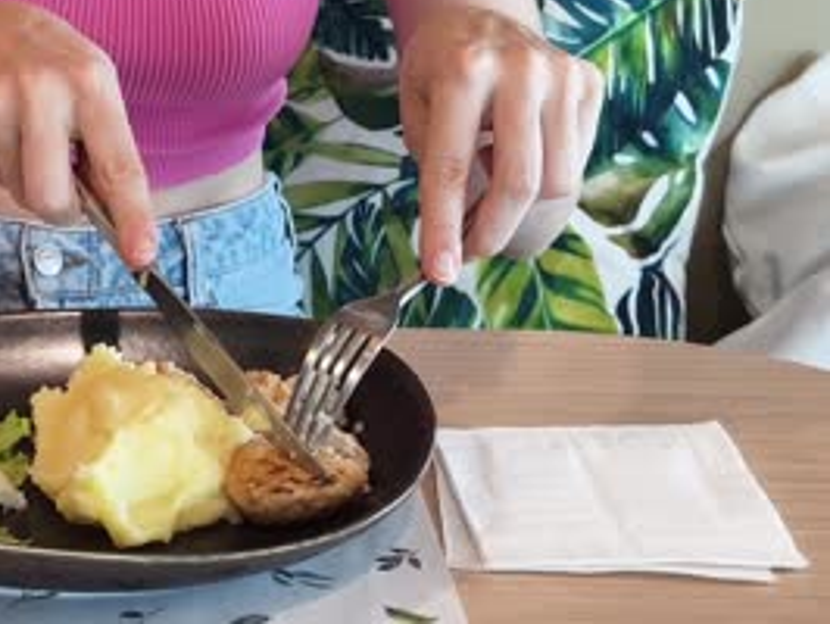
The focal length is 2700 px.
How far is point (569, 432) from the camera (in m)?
1.203
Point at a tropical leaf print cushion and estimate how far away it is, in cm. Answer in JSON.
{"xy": [631, 166], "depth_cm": 177.6}
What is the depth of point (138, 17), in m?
1.402
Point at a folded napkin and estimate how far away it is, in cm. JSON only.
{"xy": [606, 503], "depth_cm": 114.7}
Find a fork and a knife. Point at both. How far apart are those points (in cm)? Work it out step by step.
Fork: at (360, 335), depth: about 116.5 cm
Knife: at (204, 347), depth: about 115.1 cm
Gap across the image: about 6.8 cm
Depth gap = 116.5 - 115.1 = 1.4 cm
Distance = sqrt(gap across the image^2 + depth gap^2) = sqrt(6.8^2 + 1.4^2) = 6.9 cm
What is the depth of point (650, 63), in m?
1.768
